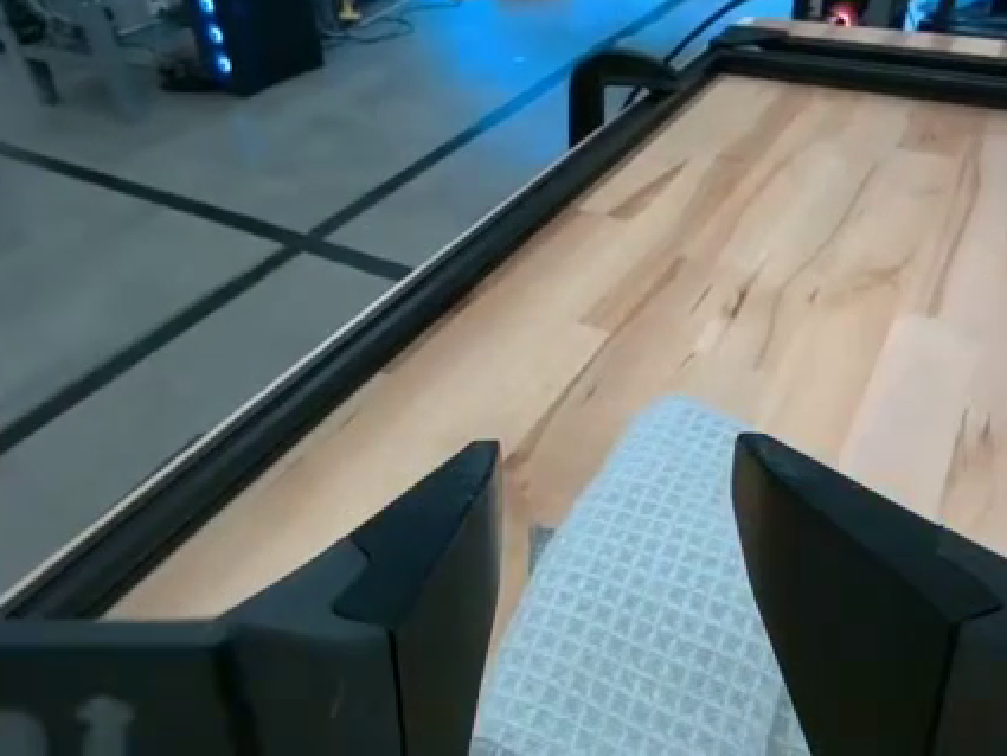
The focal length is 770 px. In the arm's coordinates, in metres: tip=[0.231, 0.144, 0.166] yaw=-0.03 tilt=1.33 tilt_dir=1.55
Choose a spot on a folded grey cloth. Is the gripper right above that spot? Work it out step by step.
Folded grey cloth: pixel (655, 591)
Where the gripper would land: below the image
Error right in the image ≈ 0.019 m
Error up in the image ≈ 0.085 m
Image right, in the arm's axes = (cos(yaw), sin(yaw)) = (cos(-0.03), sin(-0.03)) = (1.000, -0.030)
Image up, in the arm's axes = (-sin(yaw), cos(yaw)) = (0.030, 1.000)
Move = error right * image right + error up * image up = 0.019 * (1.000, -0.030) + 0.085 * (0.030, 1.000) = (0.022, 0.084) m
Target = tip + move = (0.231, 0.144) + (0.022, 0.084) = (0.253, 0.228) m
Length of the move = sqrt(0.022^2 + 0.084^2) = 0.087 m
Lined up (within 0.02 m)? 0.087 >= 0.02, so no
